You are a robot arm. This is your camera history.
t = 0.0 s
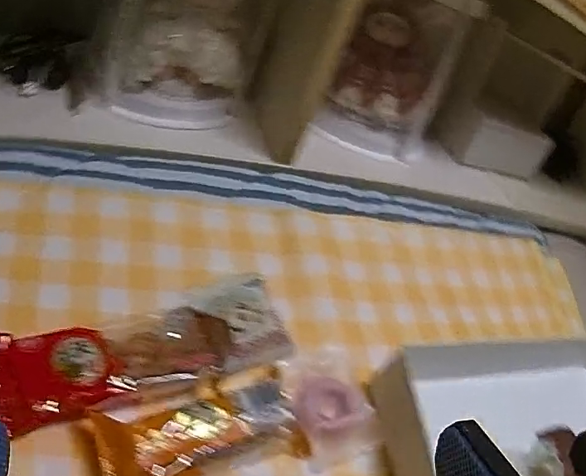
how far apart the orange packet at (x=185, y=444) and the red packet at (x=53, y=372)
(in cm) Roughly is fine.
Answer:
8
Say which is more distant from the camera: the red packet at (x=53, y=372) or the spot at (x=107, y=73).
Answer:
spot at (x=107, y=73)
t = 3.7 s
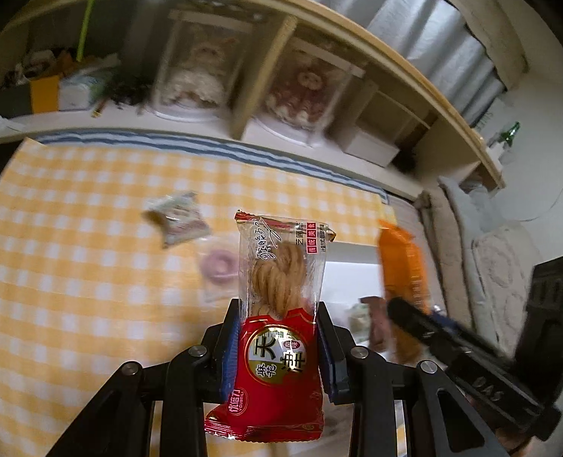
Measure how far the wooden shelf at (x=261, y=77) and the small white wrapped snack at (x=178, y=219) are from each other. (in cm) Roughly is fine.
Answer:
25
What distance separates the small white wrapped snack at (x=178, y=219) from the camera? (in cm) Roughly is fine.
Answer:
27
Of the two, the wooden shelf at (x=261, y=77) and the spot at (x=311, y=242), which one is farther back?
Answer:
wooden shelf at (x=261, y=77)
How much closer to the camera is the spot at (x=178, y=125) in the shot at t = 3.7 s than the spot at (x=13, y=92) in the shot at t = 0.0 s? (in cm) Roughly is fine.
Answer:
6
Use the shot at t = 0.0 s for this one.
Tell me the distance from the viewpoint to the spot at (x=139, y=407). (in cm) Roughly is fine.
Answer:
27
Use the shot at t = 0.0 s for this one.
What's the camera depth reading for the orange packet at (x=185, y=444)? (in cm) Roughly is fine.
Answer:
27
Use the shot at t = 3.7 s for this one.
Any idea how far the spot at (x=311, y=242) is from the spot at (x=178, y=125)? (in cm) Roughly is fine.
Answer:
37
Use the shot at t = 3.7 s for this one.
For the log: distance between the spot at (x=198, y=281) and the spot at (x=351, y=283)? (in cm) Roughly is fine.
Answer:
23
